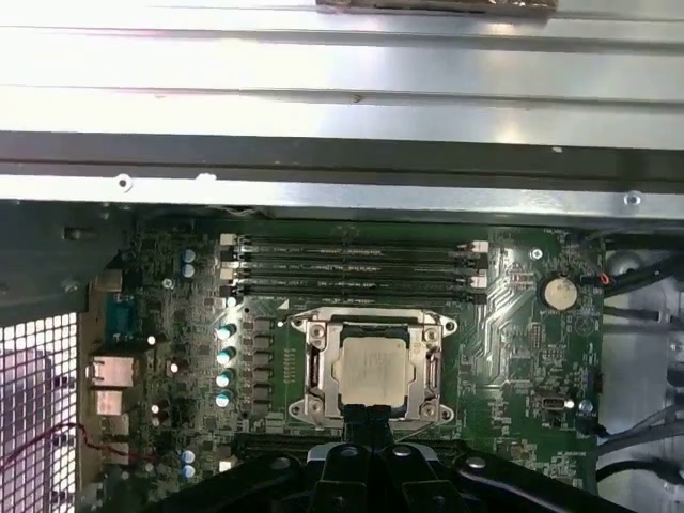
### From the camera, how far is the metal cpu cover at pixel x=314, y=369?
26.1 cm

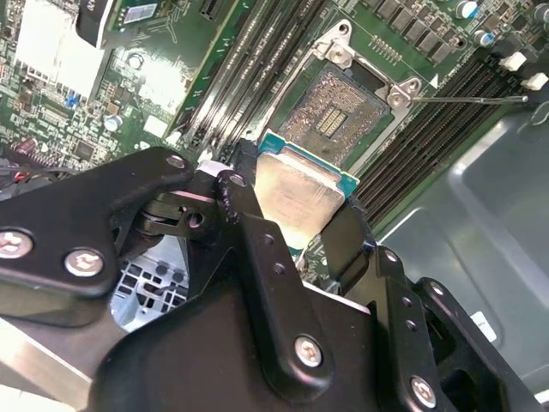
### From the camera, how far is the thin locking lever at pixel x=458, y=99?
20.9 cm

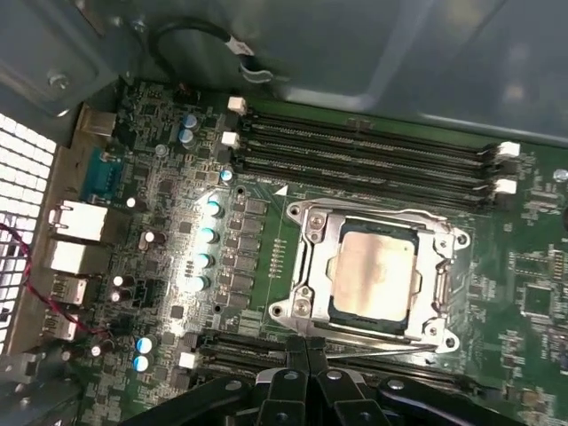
### From the camera, how far is the cpu at pixel x=374, y=270?
18.5 cm

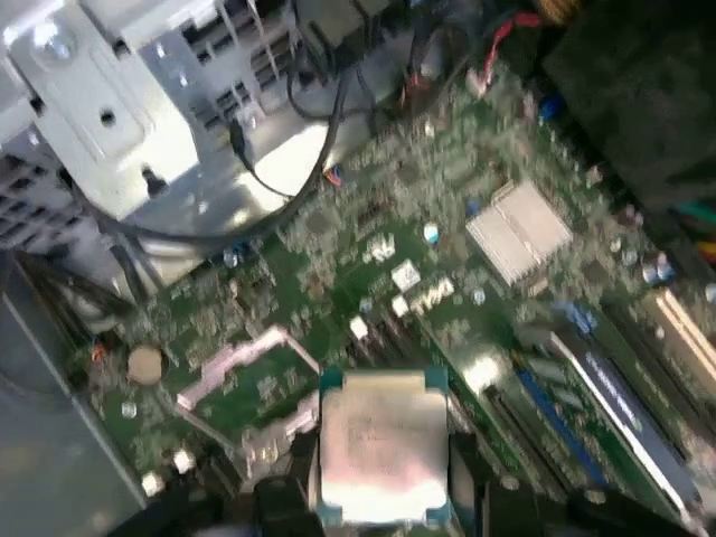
### From the camera, how far is the cpu at pixel x=383, y=449?
15.0 cm

